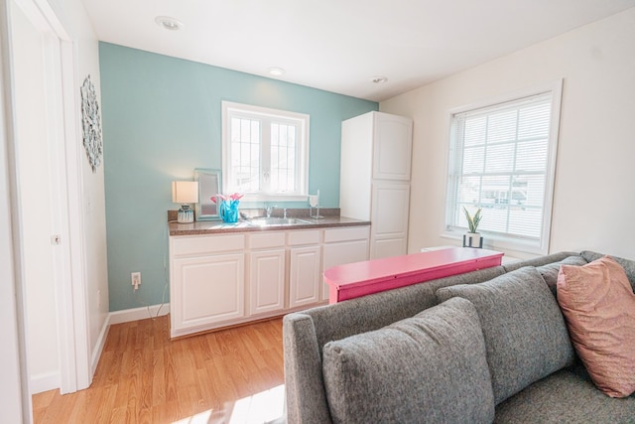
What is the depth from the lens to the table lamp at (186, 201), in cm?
254.3
